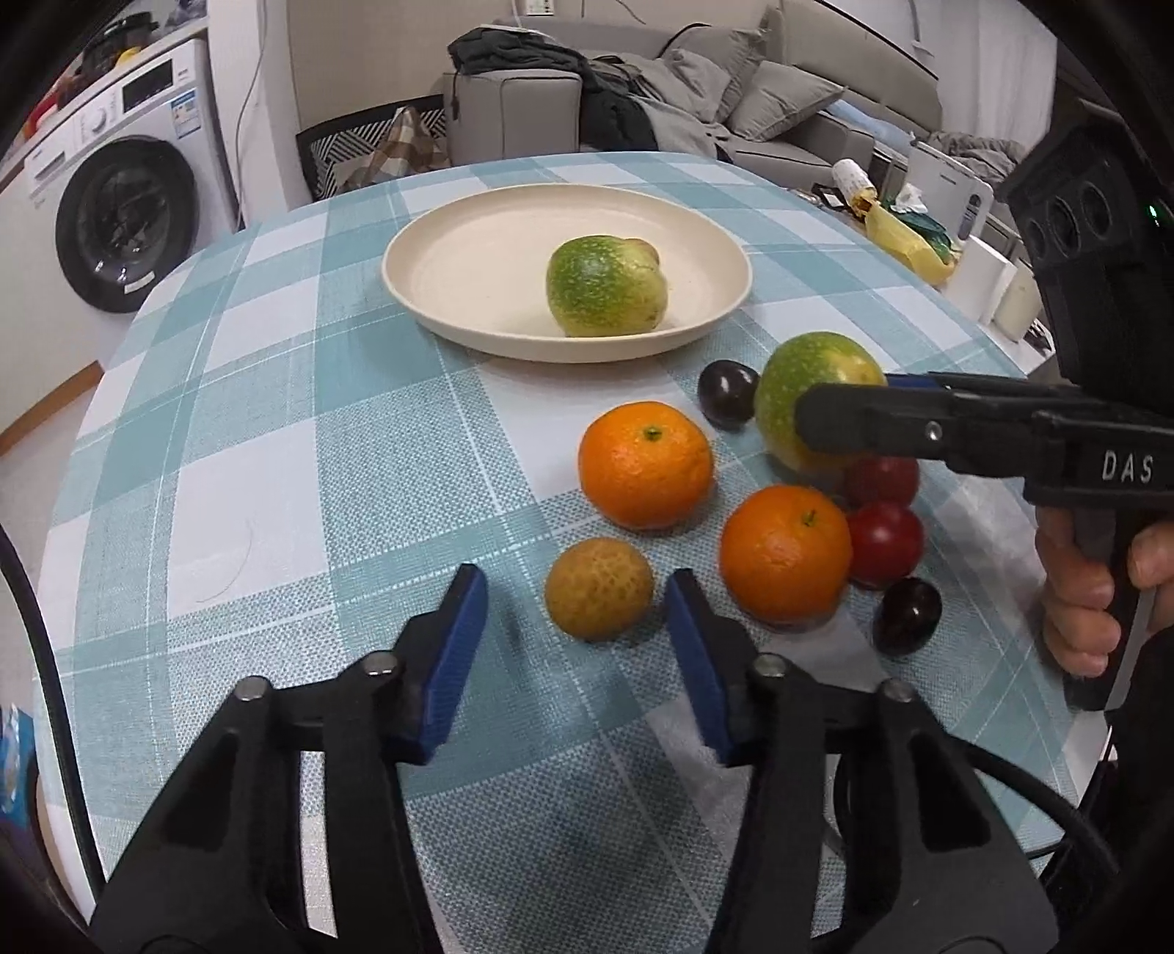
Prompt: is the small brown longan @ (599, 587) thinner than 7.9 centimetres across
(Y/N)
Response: Y

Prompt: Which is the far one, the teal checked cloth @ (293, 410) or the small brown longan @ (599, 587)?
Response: the teal checked cloth

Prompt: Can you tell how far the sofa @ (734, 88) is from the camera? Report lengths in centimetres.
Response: approximately 119.5 centimetres

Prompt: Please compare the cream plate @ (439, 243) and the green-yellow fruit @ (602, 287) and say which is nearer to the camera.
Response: the green-yellow fruit

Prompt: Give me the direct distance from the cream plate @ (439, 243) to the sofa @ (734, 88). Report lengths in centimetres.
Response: approximately 169.3 centimetres

